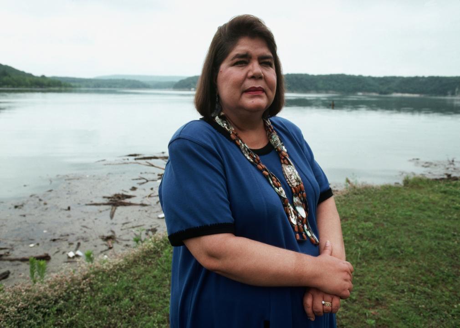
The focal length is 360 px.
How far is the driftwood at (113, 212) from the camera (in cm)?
850.0
